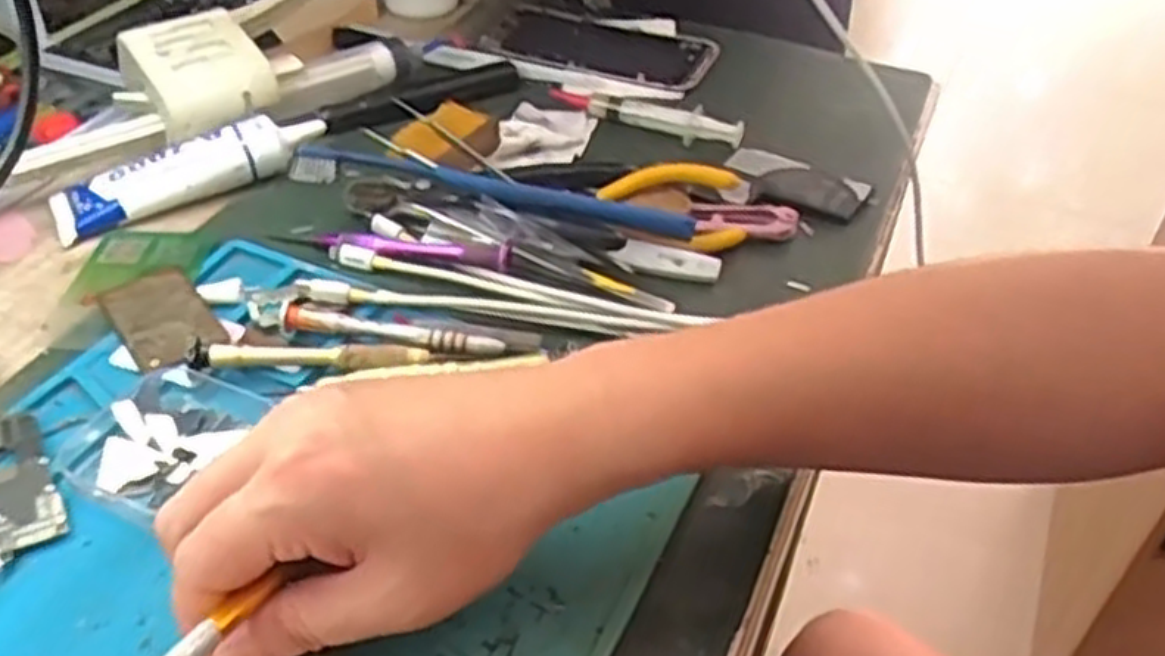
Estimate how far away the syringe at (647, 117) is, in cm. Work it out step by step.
Edges: (551, 88), (741, 141)
Physical size ≈ 11.3 cm
Size in pixels = √((741 - 551)² + (141 - 88)²) = 197 px
Focal length ≈ 1020 px
Depth = focal length · physical size / size in pixels = 1020 · 11.3 / 197 = 58.5 cm
